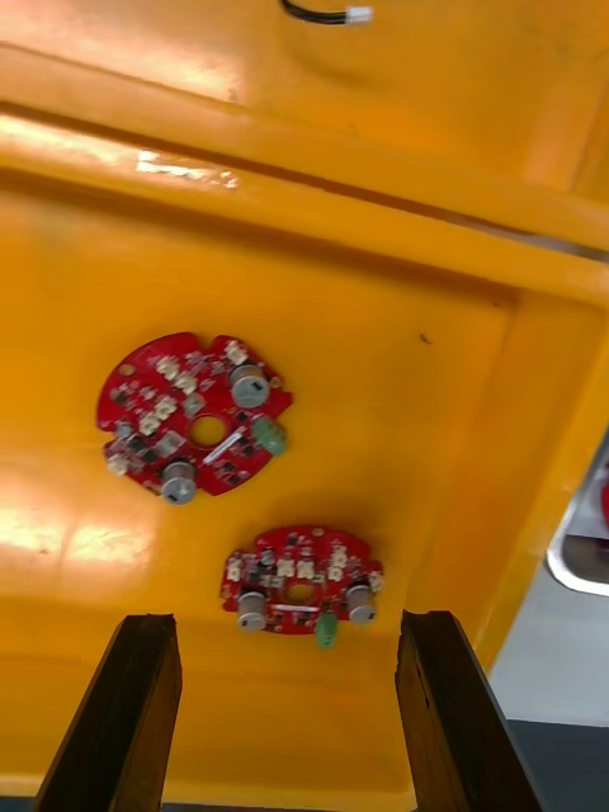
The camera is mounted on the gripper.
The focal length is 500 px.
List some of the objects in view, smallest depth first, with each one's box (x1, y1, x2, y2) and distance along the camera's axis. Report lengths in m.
yellow plastic tray: [0, 0, 609, 195], 0.217 m
red circuit board: [96, 332, 293, 495], 0.236 m
yellow plastic tray: [0, 32, 609, 812], 0.261 m
red circuit board: [221, 525, 383, 634], 0.276 m

